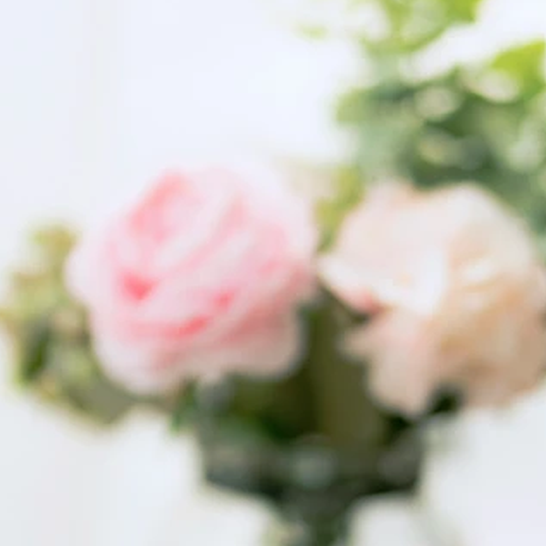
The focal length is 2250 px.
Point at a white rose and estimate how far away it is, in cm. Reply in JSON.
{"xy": [443, 297], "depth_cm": 78.7}
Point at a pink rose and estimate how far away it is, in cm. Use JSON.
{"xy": [197, 281], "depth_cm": 78.8}
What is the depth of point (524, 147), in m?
0.85
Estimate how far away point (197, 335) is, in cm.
78.9
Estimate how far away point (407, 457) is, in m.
0.86
